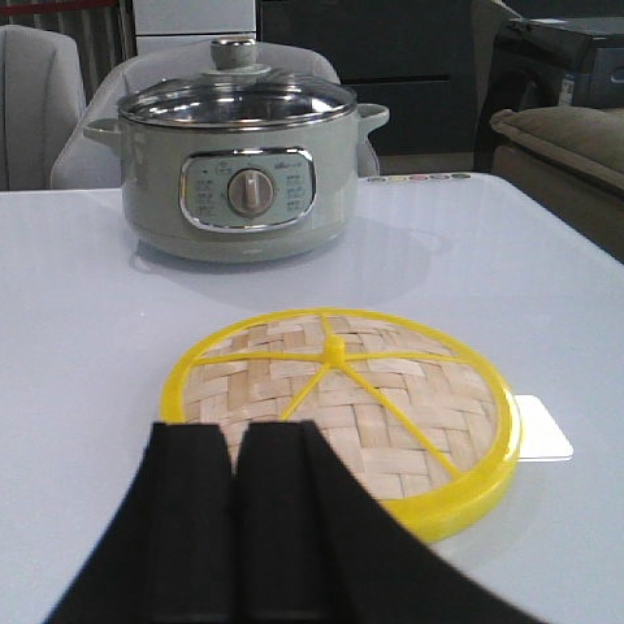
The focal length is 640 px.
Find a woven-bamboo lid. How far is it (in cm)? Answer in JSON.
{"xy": [415, 410], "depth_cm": 36.4}
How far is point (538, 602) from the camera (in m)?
0.289
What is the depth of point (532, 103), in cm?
185.3
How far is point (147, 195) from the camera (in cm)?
60.1
